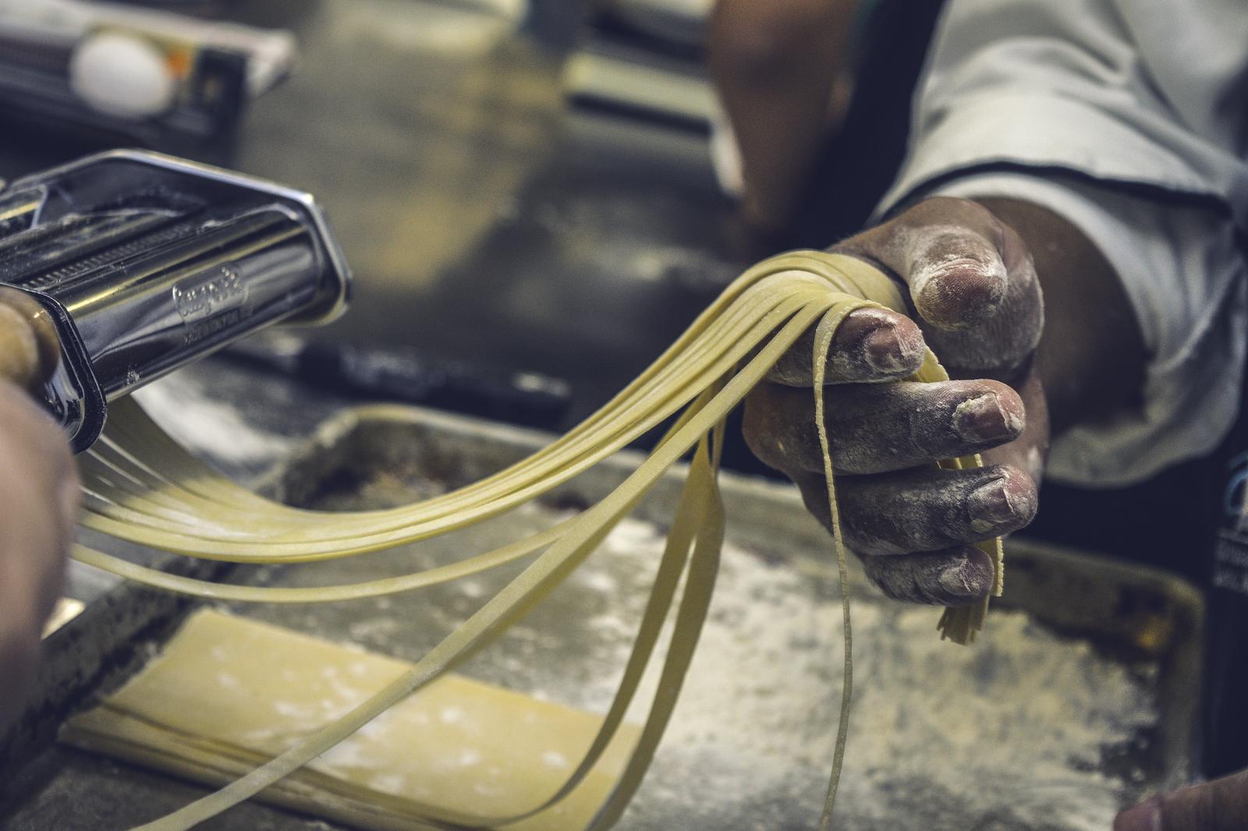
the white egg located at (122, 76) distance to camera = 89.7 cm
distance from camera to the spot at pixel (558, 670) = 53.7 cm
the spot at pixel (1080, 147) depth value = 55.9 cm
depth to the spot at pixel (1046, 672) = 56.9 cm
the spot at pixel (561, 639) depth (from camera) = 55.3 cm
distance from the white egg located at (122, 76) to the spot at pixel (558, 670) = 50.6 cm
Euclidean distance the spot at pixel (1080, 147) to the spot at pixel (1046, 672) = 17.5 cm
